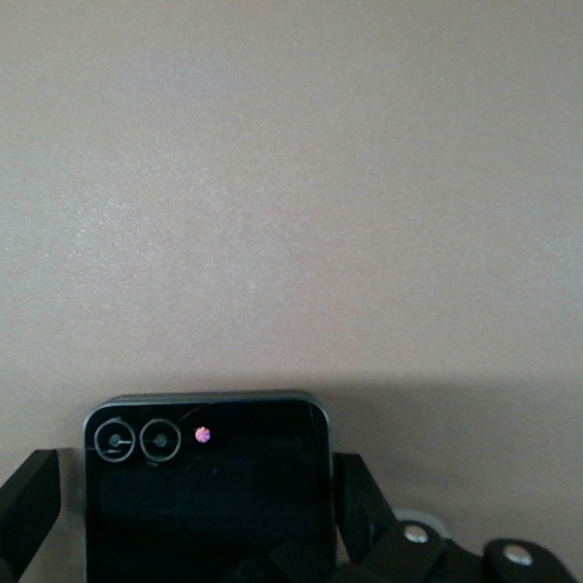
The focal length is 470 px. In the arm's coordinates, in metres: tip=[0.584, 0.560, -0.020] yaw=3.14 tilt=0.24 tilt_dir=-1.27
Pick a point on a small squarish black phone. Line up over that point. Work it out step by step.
Small squarish black phone: pixel (208, 487)
Spot straight below the gripper: (201, 464)
Error right in the image ≈ 0.006 m
Error up in the image ≈ 0.001 m
Image right, in the arm's axes = (cos(yaw), sin(yaw)) = (cos(3.14), sin(3.14)) = (-1.000, 0.002)
Image up, in the arm's axes = (-sin(yaw), cos(yaw)) = (-0.002, -1.000)
Move = error right × image right + error up × image up = 0.006 × (-1.000, 0.002) + 0.001 × (-0.002, -1.000) = (-0.006, -0.001) m
New position = tip + move = (0.584, 0.560) + (-0.006, -0.001) = (0.578, 0.559) m
Distance to move = √((-0.006)² + (-0.001)²) = 0.006 m
Lined up to begin with (within 0.02 m)? 0.006 < 0.02, so yes
